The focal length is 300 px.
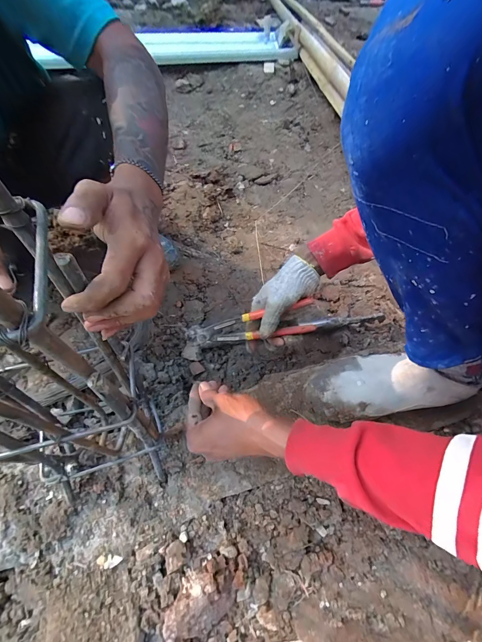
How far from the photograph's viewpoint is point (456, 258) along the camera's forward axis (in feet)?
0.668

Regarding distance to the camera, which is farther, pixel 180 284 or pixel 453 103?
pixel 180 284

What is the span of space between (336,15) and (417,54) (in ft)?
6.743

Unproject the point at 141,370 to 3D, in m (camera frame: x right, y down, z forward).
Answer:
(-0.199, 0.102, 0.624)

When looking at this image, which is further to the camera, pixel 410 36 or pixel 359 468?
pixel 359 468

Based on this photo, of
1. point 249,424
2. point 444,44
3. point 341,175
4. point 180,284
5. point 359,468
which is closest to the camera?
point 444,44

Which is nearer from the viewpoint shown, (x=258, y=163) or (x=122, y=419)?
(x=122, y=419)

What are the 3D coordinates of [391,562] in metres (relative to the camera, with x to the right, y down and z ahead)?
(0.211, 0.338, 0.407)

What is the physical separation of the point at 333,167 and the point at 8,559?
1.171 meters

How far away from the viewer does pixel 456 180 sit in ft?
0.540

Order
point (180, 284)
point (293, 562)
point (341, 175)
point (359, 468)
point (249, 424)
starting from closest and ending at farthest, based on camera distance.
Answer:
point (359, 468)
point (249, 424)
point (293, 562)
point (180, 284)
point (341, 175)

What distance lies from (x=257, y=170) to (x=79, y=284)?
93.0 cm

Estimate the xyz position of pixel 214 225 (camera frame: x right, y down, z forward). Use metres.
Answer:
(-0.072, -0.268, 0.876)

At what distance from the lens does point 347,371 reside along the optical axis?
466 mm

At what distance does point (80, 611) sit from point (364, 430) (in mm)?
390

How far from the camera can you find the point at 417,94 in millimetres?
142

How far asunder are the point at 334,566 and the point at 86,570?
0.322 metres

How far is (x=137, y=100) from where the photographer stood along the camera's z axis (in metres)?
0.324

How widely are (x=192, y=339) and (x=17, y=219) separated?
14.31 inches

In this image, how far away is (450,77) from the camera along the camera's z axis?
13.0 cm

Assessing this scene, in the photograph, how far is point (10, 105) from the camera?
49.3cm

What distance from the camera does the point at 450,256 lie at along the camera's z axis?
203 mm

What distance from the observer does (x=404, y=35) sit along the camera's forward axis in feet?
0.456
